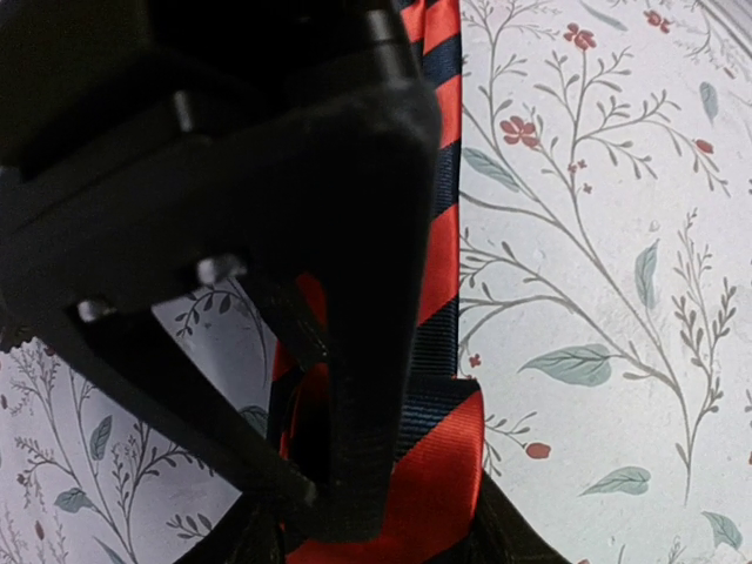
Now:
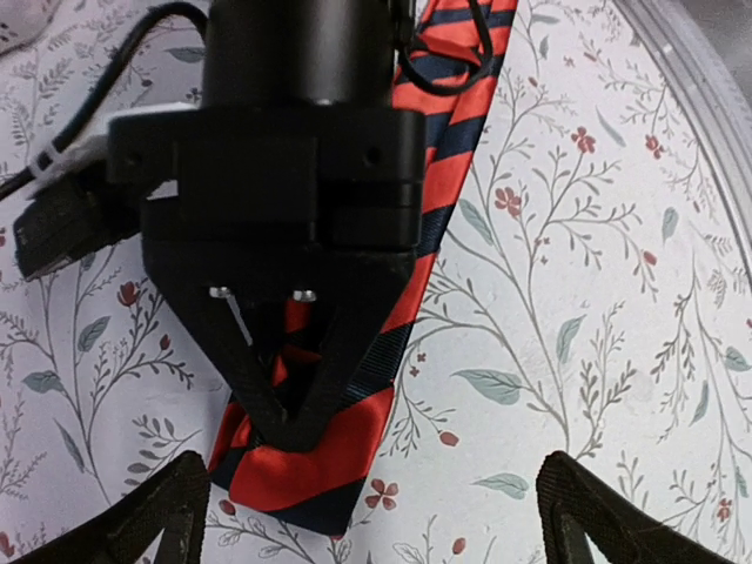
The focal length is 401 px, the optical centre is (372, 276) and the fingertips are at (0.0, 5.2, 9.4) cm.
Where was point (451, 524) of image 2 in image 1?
[568, 550]
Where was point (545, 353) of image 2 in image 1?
[627, 303]
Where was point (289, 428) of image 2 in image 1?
[324, 514]
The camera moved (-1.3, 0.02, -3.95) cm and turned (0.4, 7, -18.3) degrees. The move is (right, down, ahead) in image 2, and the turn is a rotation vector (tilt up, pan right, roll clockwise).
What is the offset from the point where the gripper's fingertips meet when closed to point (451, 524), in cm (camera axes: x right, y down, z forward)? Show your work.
Same point in image 1: (568, 550)
Lens distortion: too large to triangulate
Estimated depth ~ 14.5 cm
Right of the camera ~ 3.3 cm
Down from the camera ~ 10.5 cm
Offset = (right, down, depth) - fingertips = (3.3, 10.5, 14.5) - (0.0, 5.2, 9.4) = (3.3, 5.3, 5.1) cm
Between the fingers? no
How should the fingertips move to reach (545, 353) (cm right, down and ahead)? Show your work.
Same point in image 1: (627, 303)
Lens distortion: too large to triangulate
Estimated depth ~ 16.8 cm
Right of the camera ~ 7.8 cm
Down from the camera ~ 3.5 cm
Offset = (right, down, depth) - fingertips = (7.8, 3.5, 16.8) - (0.0, 5.2, 9.4) = (7.8, -1.7, 7.4) cm
Between the fingers? no
